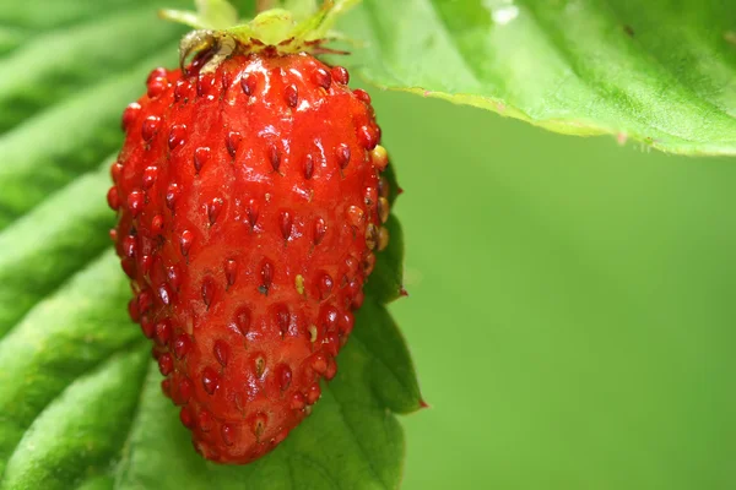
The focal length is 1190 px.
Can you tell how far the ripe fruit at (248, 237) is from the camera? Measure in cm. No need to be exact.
5 cm
